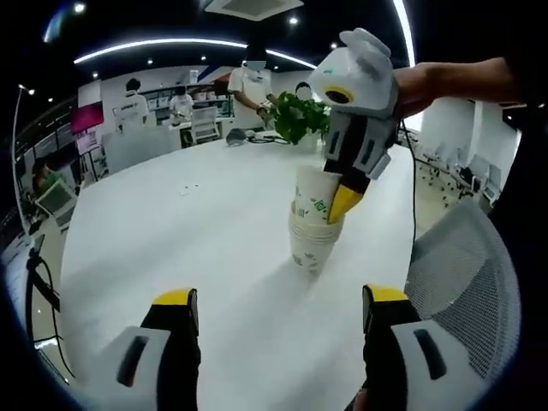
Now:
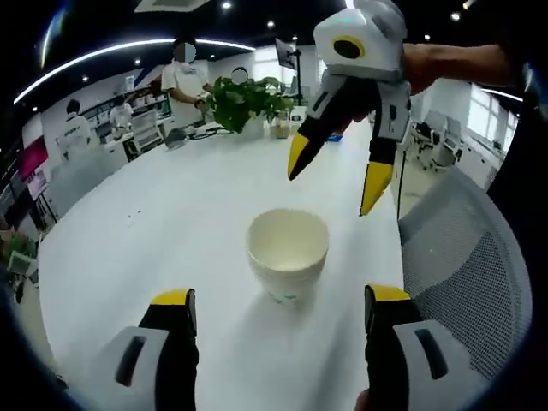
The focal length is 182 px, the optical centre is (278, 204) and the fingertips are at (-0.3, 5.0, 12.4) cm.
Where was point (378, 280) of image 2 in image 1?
[380, 283]
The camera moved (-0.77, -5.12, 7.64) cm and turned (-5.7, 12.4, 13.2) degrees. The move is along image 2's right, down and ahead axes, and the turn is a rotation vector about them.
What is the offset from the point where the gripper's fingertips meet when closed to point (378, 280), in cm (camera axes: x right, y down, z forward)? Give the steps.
Same point in image 1: (380, 283)
Lens distortion: too large to triangulate
Depth by eye: about 23.0 cm
Right of the camera: about 15.4 cm
Down from the camera: about 11.6 cm
Offset = (right, down, depth) - fingertips = (15.4, 11.6, 23.0) - (-0.3, 5.0, 12.4) = (15.7, 6.6, 10.6) cm
If I closed now, would that point be between the fingertips? no
